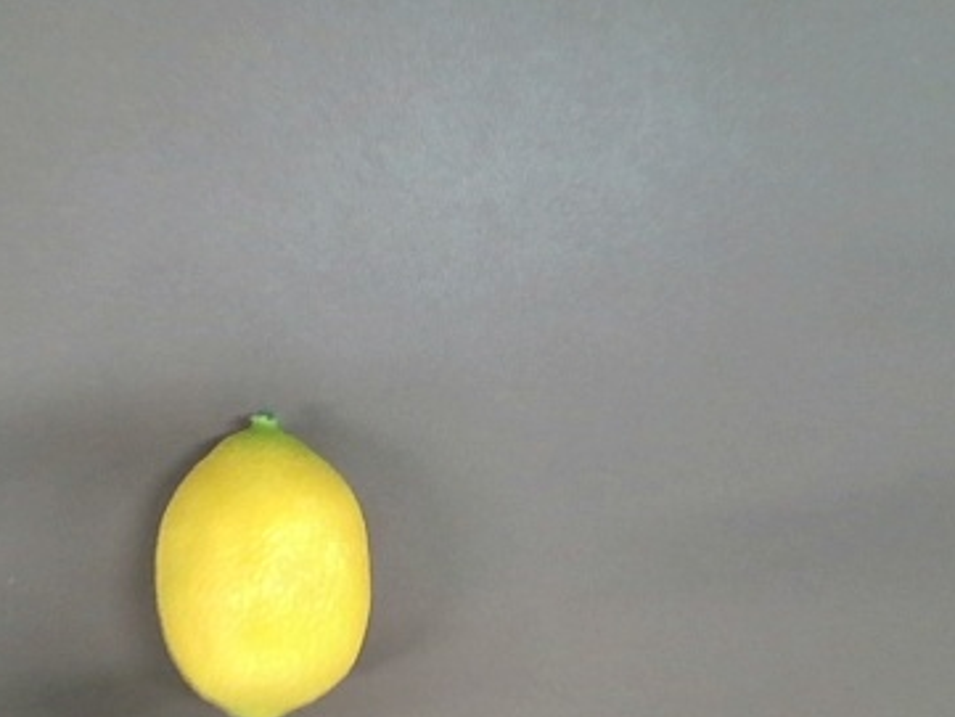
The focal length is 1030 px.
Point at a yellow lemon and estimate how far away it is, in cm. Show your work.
Position in the image: (263, 572)
Edge pixels: (175, 490), (352, 667)
Size in the image = sqrt((352 - 175)^2 + (667 - 490)^2) = 250 px
Actual size ≈ 7.0 cm
Distance = focal length * actual size / size in the image = 1030 * 7.0 / 250 = 28.8 cm
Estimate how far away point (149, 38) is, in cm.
28.6
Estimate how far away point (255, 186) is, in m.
0.297
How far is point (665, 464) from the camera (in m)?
0.324
